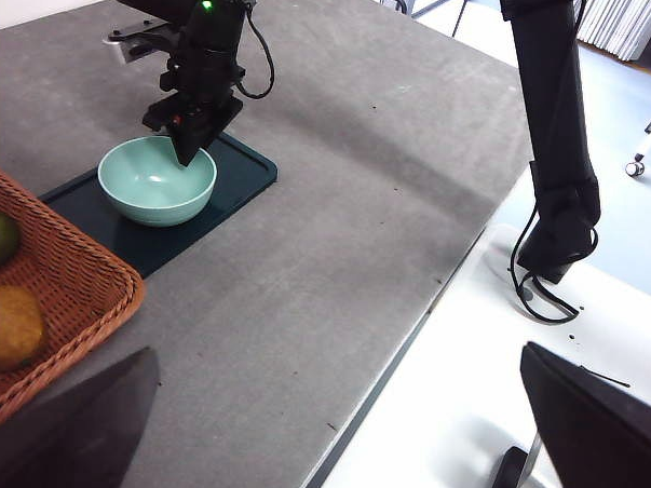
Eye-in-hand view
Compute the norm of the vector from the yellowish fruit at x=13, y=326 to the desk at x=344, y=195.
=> 39.3 cm
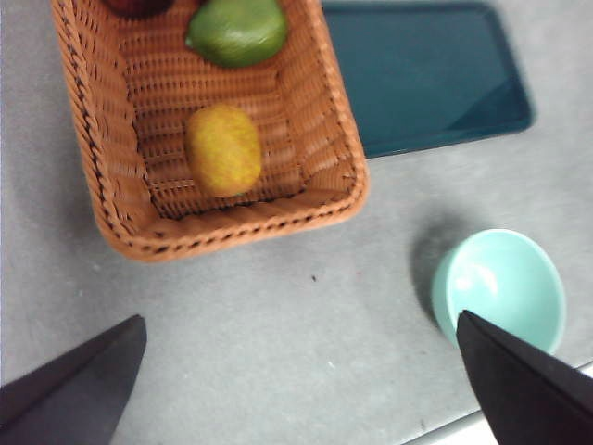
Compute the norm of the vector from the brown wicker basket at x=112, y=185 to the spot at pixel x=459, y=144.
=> 33.8 cm
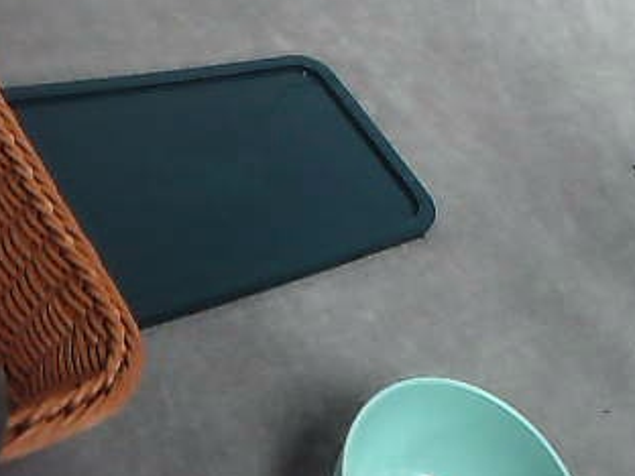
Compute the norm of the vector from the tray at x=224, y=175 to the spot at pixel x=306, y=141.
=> 7.3 cm
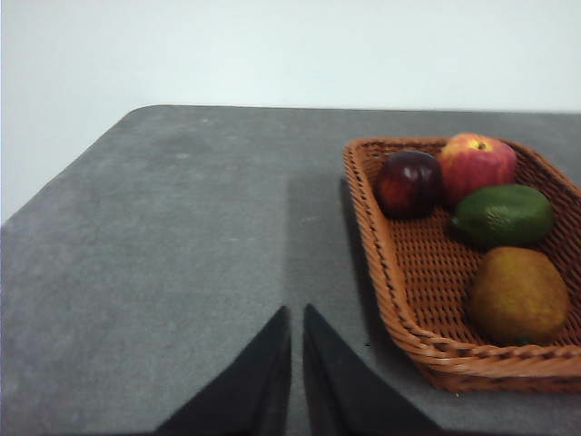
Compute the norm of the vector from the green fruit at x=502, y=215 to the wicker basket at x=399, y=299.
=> 15.4 cm
